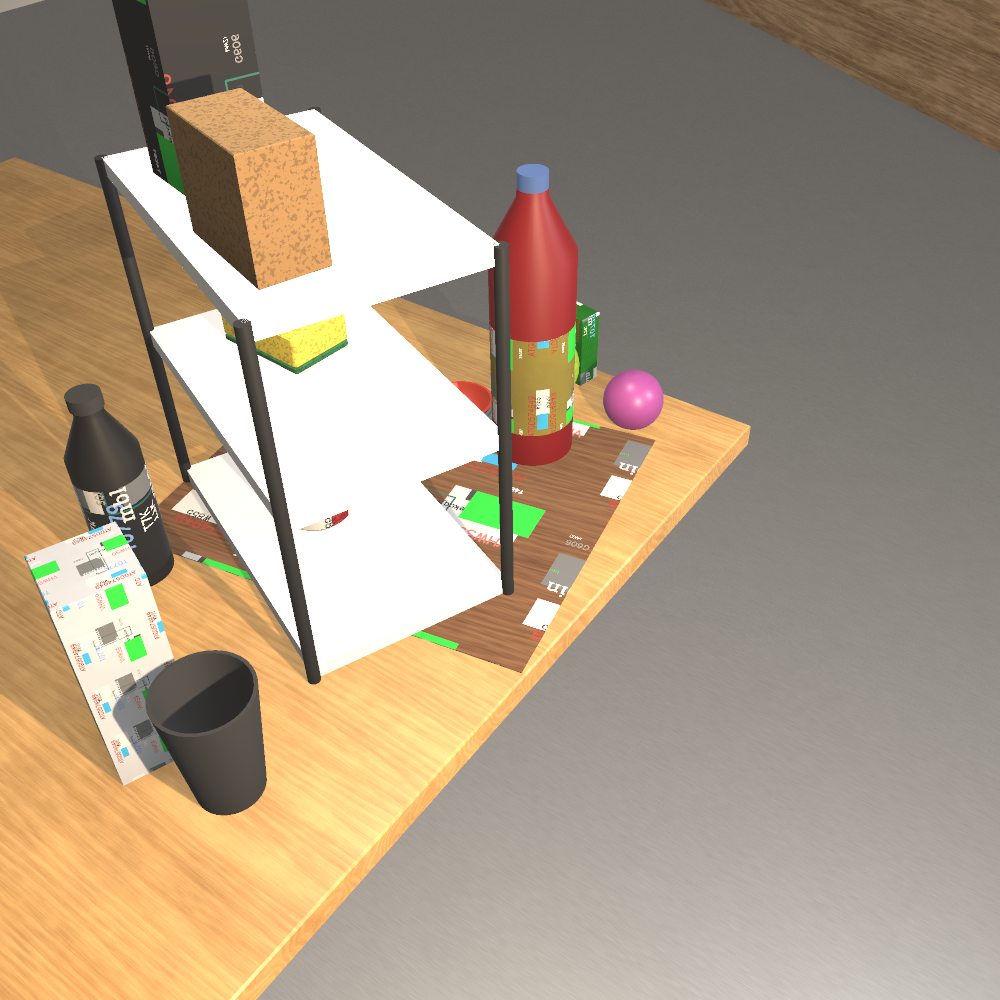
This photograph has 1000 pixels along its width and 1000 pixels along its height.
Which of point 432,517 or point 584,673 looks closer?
point 432,517

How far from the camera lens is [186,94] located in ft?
2.555

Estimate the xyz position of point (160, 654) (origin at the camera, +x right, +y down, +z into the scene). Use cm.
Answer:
(-25.2, 11.4, 77.8)

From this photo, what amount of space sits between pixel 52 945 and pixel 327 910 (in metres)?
0.190

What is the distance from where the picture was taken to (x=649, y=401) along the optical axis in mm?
1133

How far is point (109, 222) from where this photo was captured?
160.8 centimetres

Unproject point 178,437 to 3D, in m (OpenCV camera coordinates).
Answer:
(-0.331, -0.064, 1.082)

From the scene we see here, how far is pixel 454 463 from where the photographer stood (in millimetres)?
856

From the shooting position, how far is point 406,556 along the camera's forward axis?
1003 millimetres

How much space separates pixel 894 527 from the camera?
2111 mm

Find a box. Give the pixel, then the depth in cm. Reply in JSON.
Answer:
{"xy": [108, 639], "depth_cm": 74.3}

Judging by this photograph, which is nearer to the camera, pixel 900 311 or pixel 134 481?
pixel 134 481

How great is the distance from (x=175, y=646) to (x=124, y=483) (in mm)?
152

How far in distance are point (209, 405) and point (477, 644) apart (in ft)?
1.029

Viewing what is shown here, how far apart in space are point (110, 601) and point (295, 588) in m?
0.150

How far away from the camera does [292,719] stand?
87.9 centimetres

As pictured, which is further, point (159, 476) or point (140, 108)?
point (159, 476)

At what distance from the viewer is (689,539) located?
82.48 inches
